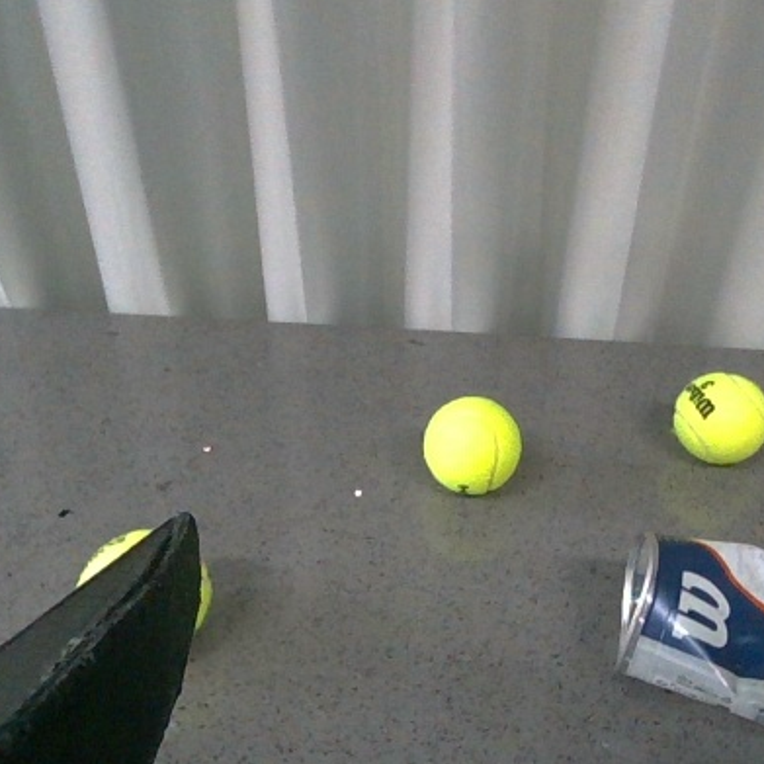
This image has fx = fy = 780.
<question>Find: distance between gripper tips and the can.
[1] 52.5 inches
[2] 12.8 inches
[3] 26.0 inches
[4] 6.3 inches</question>
<answer>2</answer>
